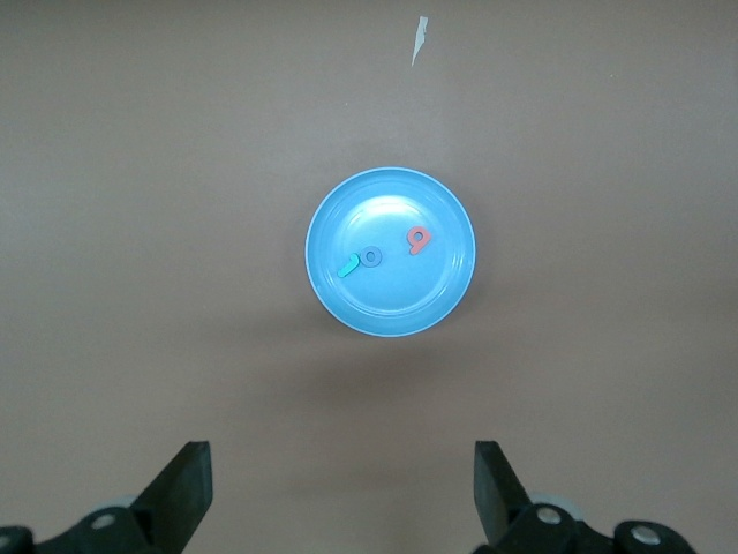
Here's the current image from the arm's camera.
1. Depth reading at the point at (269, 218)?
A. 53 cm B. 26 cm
A. 53 cm
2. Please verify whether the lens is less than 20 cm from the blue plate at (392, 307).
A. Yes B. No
B. No
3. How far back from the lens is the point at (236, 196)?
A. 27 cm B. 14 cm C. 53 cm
C. 53 cm
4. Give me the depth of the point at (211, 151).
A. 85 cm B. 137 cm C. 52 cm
C. 52 cm
